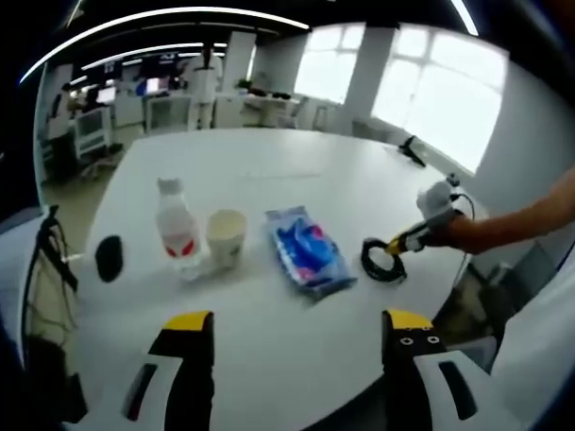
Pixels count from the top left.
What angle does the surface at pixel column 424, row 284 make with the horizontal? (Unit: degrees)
0 degrees
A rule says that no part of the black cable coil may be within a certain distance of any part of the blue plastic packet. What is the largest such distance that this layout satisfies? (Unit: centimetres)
4.9 cm
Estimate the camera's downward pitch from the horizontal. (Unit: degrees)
37 degrees
